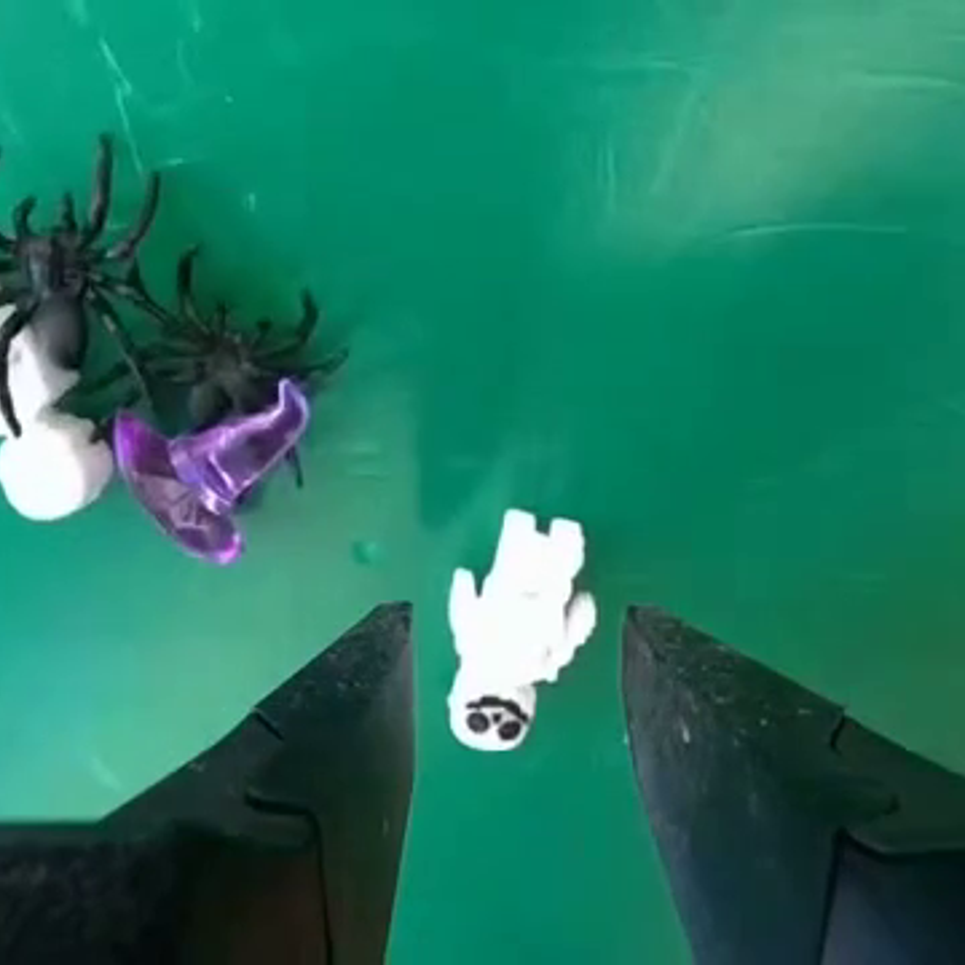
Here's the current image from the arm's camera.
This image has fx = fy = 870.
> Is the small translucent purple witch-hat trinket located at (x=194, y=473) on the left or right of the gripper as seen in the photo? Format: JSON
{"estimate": "left"}
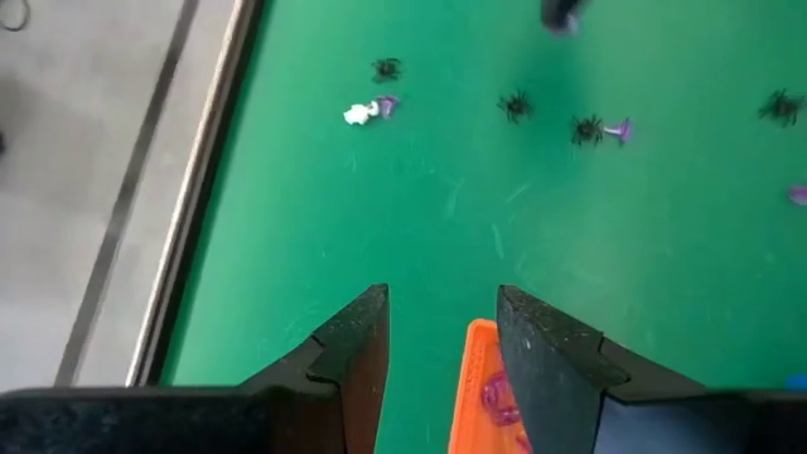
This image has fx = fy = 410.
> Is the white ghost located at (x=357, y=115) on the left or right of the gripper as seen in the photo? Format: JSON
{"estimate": "left"}
